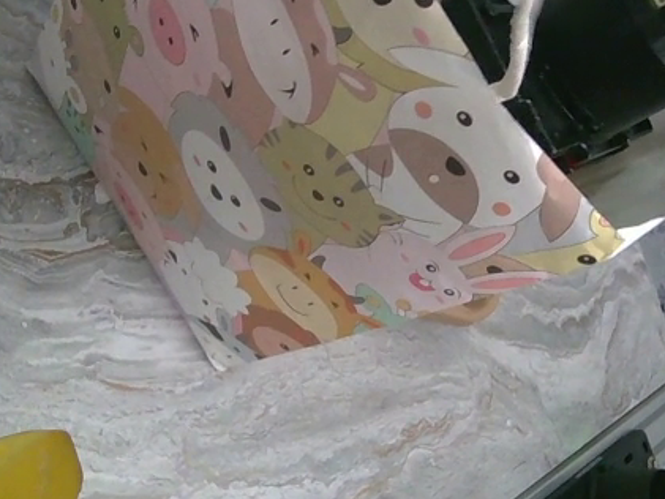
In its own frame, the gripper should go toward the bag at (321, 150) by 0.021 metres to the left and 0.005 metres up.
The remaining forward travel before the fingers are even with the bag at (321, 150) is 0.132 metres.
